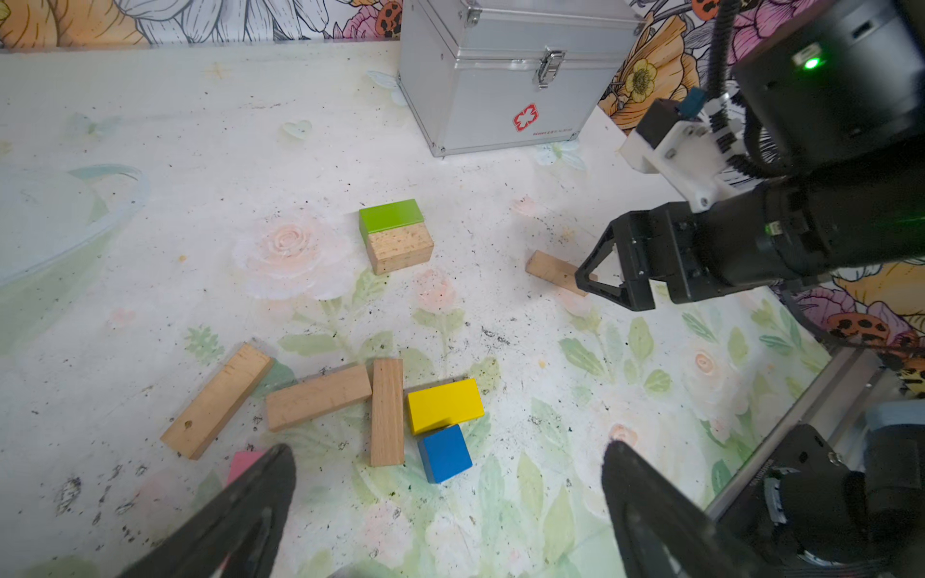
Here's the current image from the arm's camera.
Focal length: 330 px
At what distance from the camera does the blue cube appear?
Options: 9cm | 15cm | 38cm | 24cm
24cm
Along the gripper's forward direction, how far do the fingertips have left to the yellow block?
Options: 6cm | 13cm
13cm
